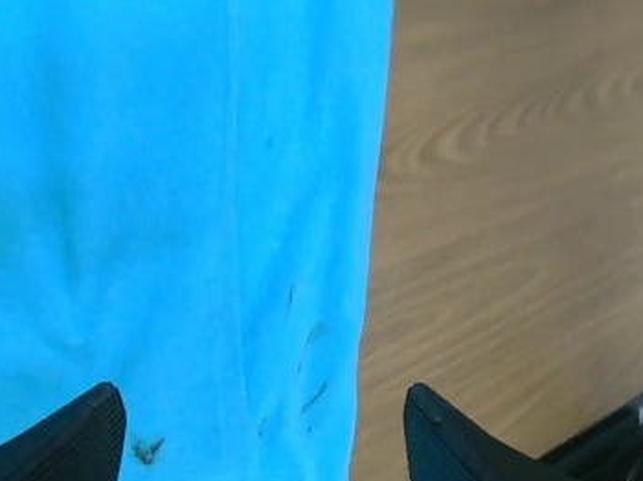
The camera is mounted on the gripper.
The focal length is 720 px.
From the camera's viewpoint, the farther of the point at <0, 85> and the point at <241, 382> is the point at <241, 382>.
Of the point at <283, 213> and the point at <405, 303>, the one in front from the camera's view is the point at <283, 213>.
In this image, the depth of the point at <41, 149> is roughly twenty-one centimetres.
